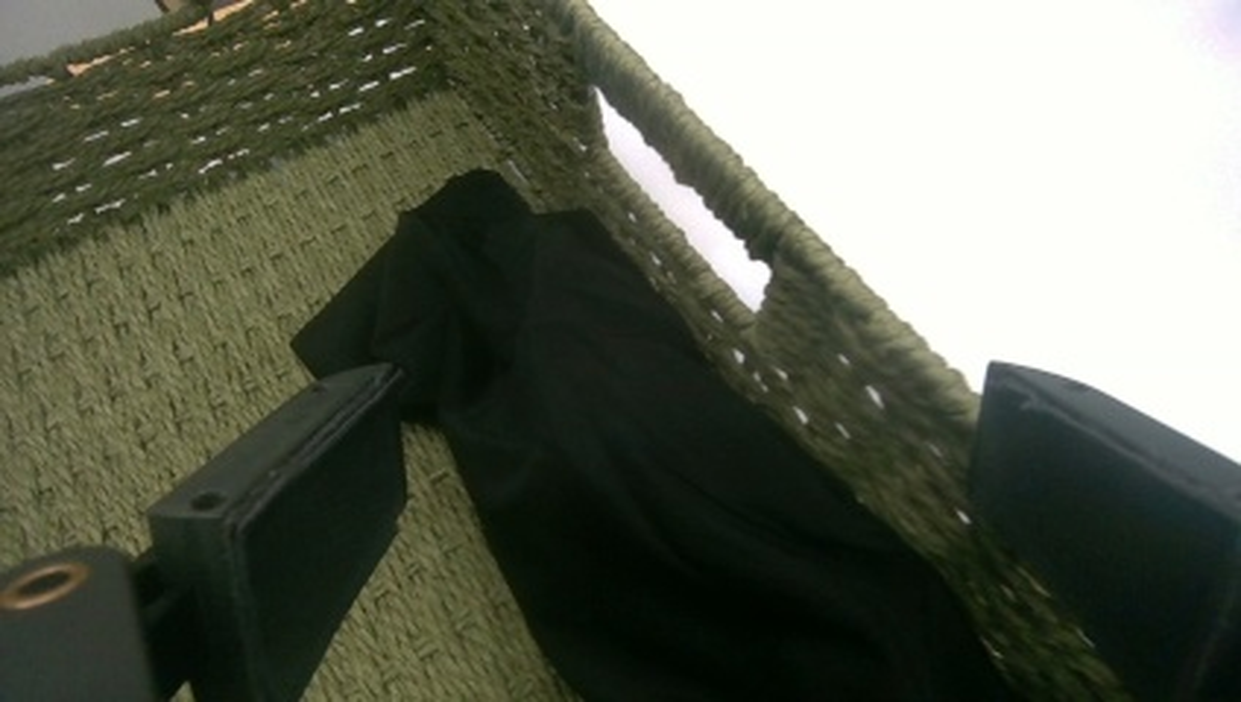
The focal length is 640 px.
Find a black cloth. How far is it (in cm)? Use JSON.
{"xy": [712, 583], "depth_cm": 16.6}
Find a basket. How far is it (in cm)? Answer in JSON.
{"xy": [218, 165], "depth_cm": 28.2}
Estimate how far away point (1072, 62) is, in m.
0.322
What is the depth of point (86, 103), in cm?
24.1
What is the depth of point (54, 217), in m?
0.262
